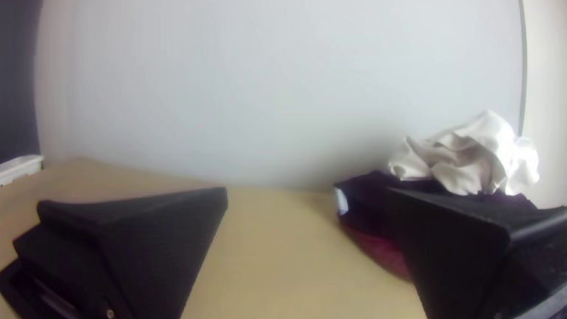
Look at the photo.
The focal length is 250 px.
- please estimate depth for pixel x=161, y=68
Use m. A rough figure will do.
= 0.69
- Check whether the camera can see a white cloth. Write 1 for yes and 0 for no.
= 1
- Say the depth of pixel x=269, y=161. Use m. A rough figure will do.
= 0.71
